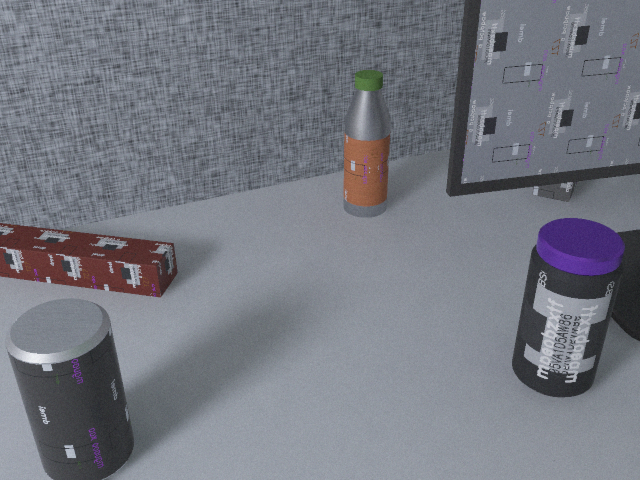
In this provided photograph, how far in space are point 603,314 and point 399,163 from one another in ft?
1.491

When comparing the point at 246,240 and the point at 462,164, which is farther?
the point at 246,240

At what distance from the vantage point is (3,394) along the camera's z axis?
589 millimetres

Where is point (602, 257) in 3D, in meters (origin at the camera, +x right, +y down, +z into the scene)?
(0.200, 0.012, 0.511)

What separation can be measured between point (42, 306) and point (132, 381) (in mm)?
138

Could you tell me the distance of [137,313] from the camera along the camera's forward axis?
67.9 centimetres

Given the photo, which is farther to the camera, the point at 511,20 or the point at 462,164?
the point at 462,164

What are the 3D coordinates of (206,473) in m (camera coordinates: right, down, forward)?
(-0.082, 0.169, 0.520)

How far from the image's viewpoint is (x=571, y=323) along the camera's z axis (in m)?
0.535

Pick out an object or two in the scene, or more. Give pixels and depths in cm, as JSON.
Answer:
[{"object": "bottle", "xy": [366, 148], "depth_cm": 78.3}, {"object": "can", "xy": [72, 388], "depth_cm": 46.1}]

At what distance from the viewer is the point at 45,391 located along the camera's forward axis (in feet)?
1.503

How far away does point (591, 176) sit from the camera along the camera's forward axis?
24.45 inches

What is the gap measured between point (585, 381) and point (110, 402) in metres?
0.362

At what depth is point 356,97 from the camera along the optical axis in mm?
771

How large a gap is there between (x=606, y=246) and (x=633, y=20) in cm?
17.8

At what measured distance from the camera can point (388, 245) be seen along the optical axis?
0.778 m

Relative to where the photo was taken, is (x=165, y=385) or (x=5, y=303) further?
(x=5, y=303)

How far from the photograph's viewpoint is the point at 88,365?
460mm
